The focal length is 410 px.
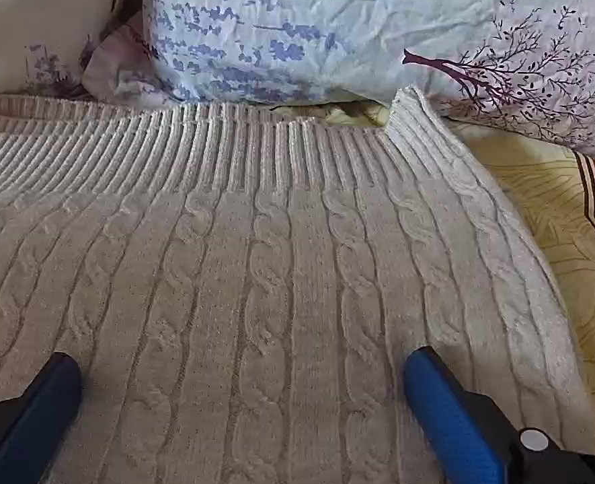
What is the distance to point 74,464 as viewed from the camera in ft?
0.259

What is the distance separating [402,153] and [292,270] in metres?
0.086

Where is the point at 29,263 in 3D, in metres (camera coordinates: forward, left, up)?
(0.119, 0.090, -0.008)

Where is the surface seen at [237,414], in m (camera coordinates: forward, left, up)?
(0.095, 0.014, -0.042)

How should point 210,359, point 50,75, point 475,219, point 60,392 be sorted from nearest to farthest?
1. point 60,392
2. point 210,359
3. point 475,219
4. point 50,75

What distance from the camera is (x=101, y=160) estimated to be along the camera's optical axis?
0.165 metres

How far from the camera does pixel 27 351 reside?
0.319ft

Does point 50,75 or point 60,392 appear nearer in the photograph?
point 60,392

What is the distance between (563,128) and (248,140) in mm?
170

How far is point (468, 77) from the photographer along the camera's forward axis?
0.175 meters

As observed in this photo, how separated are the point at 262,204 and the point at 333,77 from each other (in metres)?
0.080

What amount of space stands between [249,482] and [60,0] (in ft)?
0.745

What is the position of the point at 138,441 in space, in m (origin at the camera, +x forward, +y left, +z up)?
(0.087, 0.037, -0.049)

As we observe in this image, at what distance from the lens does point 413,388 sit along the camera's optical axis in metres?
0.098

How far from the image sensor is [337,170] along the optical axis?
0.168m

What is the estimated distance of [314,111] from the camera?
0.218 metres

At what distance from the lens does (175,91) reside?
212mm

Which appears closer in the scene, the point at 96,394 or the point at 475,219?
the point at 96,394

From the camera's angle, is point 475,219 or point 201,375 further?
point 475,219

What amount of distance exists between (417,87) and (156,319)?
6.04 inches

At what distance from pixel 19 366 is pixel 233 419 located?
0.206ft

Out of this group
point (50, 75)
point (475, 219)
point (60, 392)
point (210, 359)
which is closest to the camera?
point (60, 392)

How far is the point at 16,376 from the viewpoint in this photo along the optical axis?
9.1 centimetres
